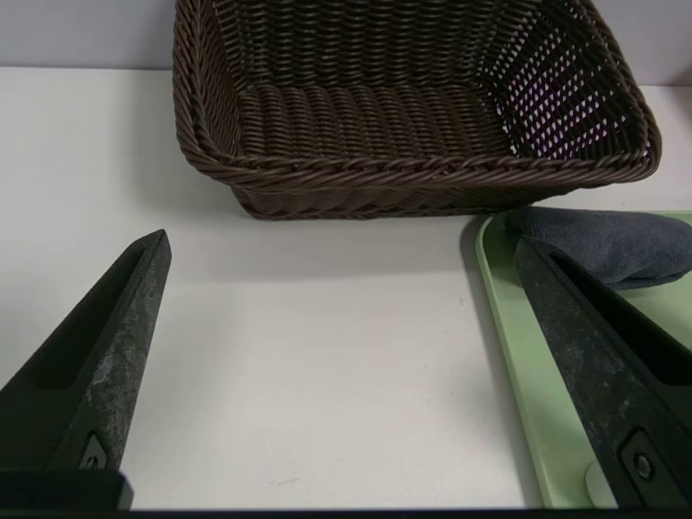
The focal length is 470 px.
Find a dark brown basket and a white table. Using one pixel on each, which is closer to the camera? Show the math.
Dark brown basket: at (420, 174), depth ≈ 25.6 cm
White table: at (312, 347), depth ≈ 30.5 cm
Comparison: 25.6 < 30.5
Answer: dark brown basket
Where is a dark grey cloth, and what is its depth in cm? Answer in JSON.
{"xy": [616, 241], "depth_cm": 30.8}
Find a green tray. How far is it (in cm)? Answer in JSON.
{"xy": [515, 360], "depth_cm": 30.1}
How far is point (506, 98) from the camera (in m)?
0.407
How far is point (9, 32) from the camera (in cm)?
37.3
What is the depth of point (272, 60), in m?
0.389
